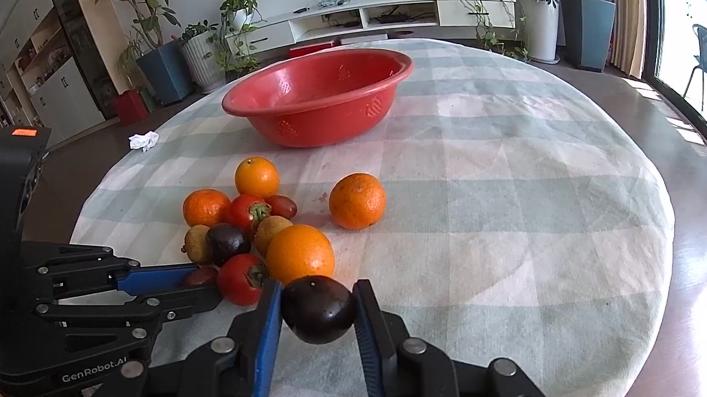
[request] Does reaching the lone orange at (358, 200) with the camera take a longer move than reaching the dark purple plum?
Options: no | yes
[reply] yes
[request] Comparing closeness to the camera, which of these claims is a mistake: the dark purple plum is nearer or the lone orange at (358, 200) is nearer?
Options: the lone orange is nearer | the dark purple plum is nearer
[reply] the lone orange is nearer
[request] If a printer prints this photo starting from its top edge, which of the lone orange at (358, 200) or the dark purple plum gets printed first?
Options: the lone orange | the dark purple plum
[reply] the lone orange
[request] In top-left-origin pixel coordinates, would checking whether the y of the dark purple plum exceeds the y of the lone orange at (358, 200) return true?
Options: no | yes
[reply] yes
